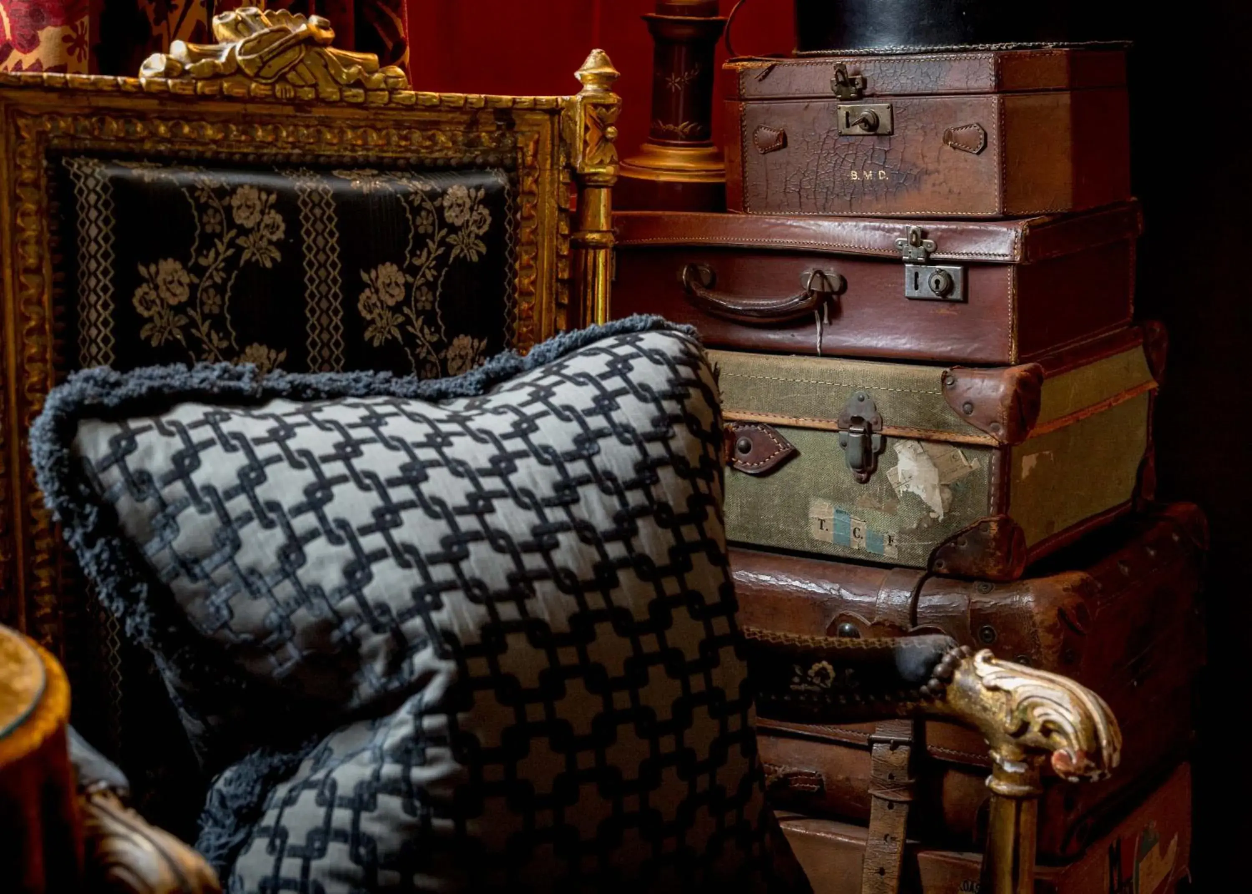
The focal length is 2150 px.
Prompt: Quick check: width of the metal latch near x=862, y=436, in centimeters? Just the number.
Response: 4

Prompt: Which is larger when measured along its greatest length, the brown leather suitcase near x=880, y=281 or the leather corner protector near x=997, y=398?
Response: brown leather suitcase

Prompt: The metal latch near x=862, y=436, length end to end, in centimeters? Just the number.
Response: 8

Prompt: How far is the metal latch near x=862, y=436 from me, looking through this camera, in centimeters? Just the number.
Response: 189

